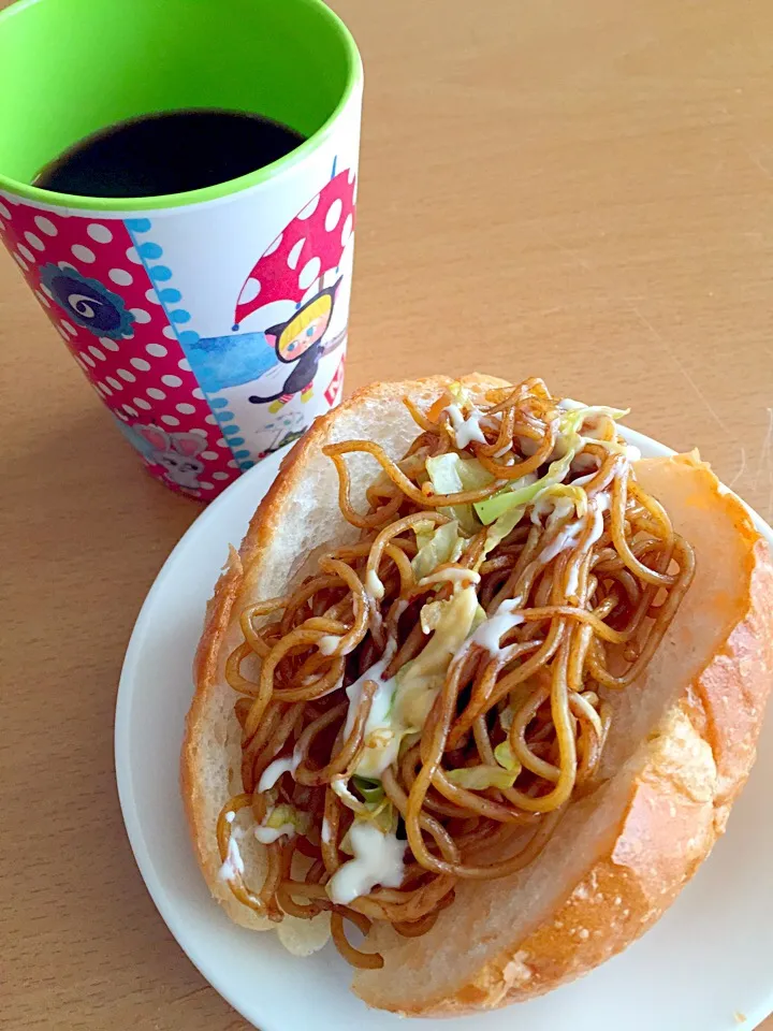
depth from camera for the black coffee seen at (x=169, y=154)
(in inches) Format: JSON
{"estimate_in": 13.5}
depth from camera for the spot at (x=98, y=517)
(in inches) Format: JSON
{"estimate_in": 15.6}
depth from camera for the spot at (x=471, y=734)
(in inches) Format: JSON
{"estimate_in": 12.8}
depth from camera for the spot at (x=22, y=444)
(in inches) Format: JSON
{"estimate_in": 16.2}
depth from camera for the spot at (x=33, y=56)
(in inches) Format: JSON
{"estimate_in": 13.0}
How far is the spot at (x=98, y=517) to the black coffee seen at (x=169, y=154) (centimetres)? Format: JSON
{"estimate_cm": 10.8}
